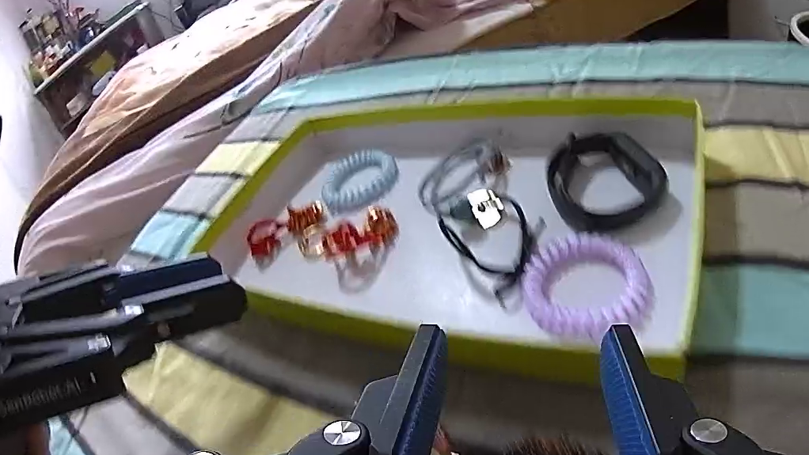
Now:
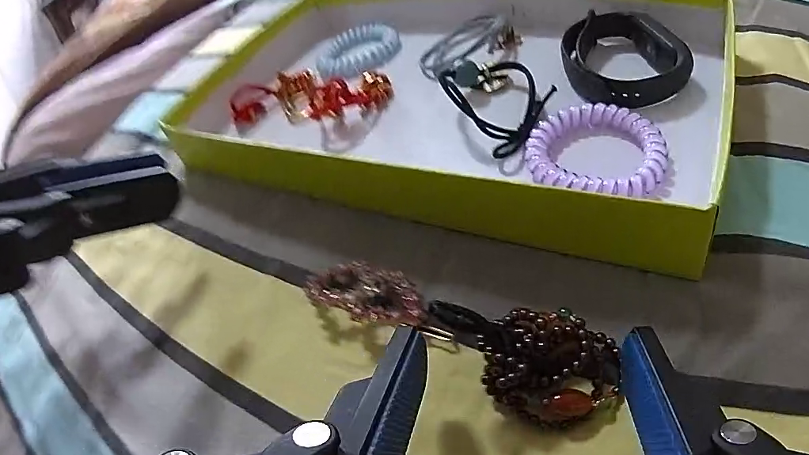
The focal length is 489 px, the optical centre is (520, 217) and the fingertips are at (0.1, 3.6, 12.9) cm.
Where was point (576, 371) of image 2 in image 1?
out of view
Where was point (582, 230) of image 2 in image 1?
[573, 370]
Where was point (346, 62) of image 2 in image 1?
[350, 195]
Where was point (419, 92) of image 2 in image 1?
[421, 226]
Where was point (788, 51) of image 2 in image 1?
[758, 145]
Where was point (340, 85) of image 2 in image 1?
[349, 228]
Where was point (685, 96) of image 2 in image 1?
[661, 213]
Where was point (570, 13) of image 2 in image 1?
[552, 134]
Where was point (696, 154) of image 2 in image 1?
[672, 278]
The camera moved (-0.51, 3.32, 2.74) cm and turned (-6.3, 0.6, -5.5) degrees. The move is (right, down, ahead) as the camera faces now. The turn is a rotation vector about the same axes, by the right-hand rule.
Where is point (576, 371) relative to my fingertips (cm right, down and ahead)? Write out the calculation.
Same point in image 1: out of view, so can't triangulate
Depth by eye ≈ 12.5 cm
Right of the camera ≈ 1.5 cm
Down from the camera ≈ 4.1 cm
From the fingertips = (right, down, depth) - fingertips = (1.5, 4.1, 12.5) - (0.1, 3.6, 12.9) = (1.4, 0.5, -0.4) cm
Between the fingers? yes
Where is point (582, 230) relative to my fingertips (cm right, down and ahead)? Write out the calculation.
Same point in image 1: (573, 370)
Lens distortion: small
With the camera's turn undone = (573, 370) rotated by (6.3, -0.6, 5.5) degrees = (554, 317)
Disparity in y = 317 - 230 = 87 px
Pixels from centre = 317 - 217 = 100 px
Depth = (focal length · move down - pixels from centre · move ahead) / disparity = (489 · 3.32 - 100 · 2.74) / 87 = (1623.48 - 274) / 87 = 1349.48 / 87 = 15.5 cm
Right of the camera = (x - centre x) · depth / focal length = (582 - 520) · 15.5 / 489 = 2.0 cm
Down from the camera = (y - centre y) · depth / focal length = (230 - 217) · 15.5 / 489 = 0.4 cm
From the fingertips = (right, down, depth) - fingertips = (2.0, 0.4, 15.5) - (0.1, 3.6, 12.9) = (1.9, -3.2, 2.6) cm
Between the fingers? no
